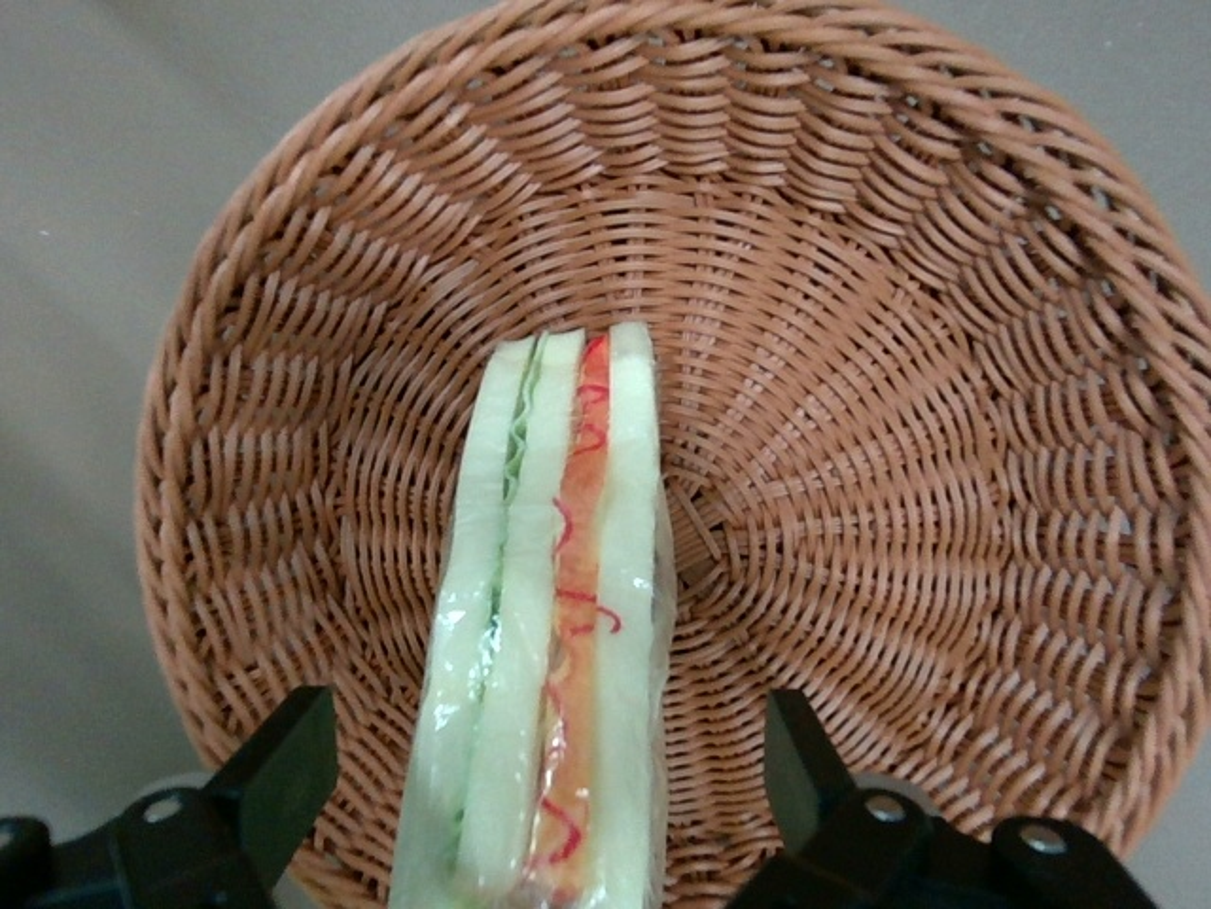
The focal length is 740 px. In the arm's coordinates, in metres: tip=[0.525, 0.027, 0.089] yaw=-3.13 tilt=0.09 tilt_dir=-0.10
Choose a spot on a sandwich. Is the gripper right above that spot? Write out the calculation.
Sandwich: pixel (555, 625)
Where the gripper would land: (556, 699)
Offset right in the image: about 0.000 m
Offset up in the image: about 0.018 m
Image right, in the arm's axes = (cos(yaw), sin(yaw)) = (cos(-3.13), sin(-3.13)) = (-1.000, -0.012)
Image up, in the arm's axes = (-sin(yaw), cos(yaw)) = (0.012, -1.000)
Move = offset right * image right + offset up * image up = 0.000 * (-1.000, -0.012) + 0.018 * (0.012, -1.000) = (0.000, -0.018) m
Target = tip + move = (0.525, 0.027) + (0.000, -0.018) = (0.525, 0.009) m
Length of the move = sqrt(0.000^2 + (-0.018)^2) = 0.018 m
Lined up (within 0.02 m)? 0.018 < 0.02, so yes
